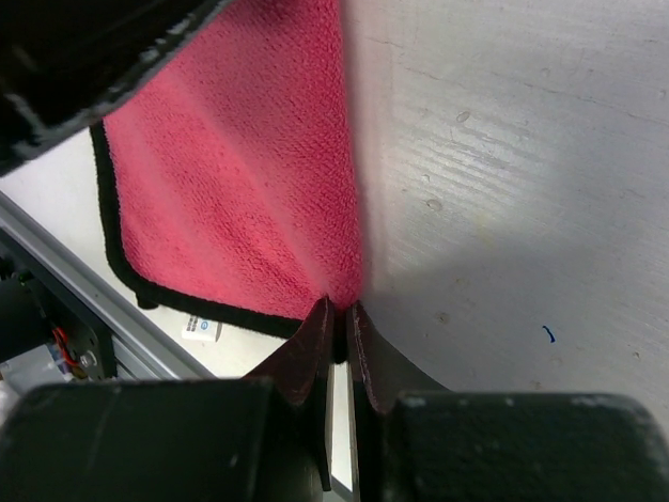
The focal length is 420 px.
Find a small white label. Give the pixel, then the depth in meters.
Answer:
(203, 329), 0.225 meters

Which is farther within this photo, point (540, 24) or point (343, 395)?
point (343, 395)

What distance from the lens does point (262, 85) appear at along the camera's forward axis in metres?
0.13

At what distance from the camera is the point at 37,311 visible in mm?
344

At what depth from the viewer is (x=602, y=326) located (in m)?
0.10

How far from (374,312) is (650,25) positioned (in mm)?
105

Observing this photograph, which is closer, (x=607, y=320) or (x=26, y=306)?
(x=607, y=320)

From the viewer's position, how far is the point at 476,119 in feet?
0.34

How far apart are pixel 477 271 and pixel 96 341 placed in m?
0.29

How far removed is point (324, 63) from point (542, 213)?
0.228 ft

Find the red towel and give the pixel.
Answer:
(230, 179)

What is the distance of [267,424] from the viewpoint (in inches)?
1.45

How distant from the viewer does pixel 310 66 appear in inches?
4.61

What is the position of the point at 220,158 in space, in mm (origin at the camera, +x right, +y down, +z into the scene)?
(-40, -32, 149)

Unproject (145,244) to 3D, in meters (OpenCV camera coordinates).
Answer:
(-0.084, -0.003, 0.188)

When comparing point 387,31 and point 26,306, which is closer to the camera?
point 387,31

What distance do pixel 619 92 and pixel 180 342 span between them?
24.4 centimetres

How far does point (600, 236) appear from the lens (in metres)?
0.10

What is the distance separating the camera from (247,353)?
0.687 feet
